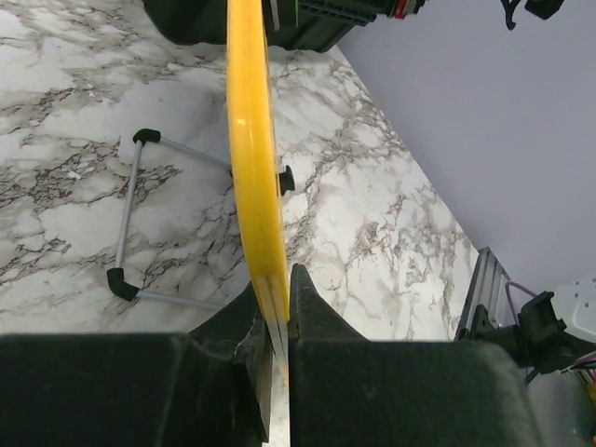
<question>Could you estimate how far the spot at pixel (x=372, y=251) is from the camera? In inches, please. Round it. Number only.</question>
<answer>19</answer>
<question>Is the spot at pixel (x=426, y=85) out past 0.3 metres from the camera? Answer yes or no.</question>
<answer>yes</answer>
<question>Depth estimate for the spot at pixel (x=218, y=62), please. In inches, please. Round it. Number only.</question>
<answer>18</answer>
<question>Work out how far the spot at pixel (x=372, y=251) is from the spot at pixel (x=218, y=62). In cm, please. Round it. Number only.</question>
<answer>31</answer>
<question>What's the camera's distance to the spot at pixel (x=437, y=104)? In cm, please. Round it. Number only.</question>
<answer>74</answer>
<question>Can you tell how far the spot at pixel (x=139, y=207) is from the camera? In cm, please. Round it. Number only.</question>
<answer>29</answer>
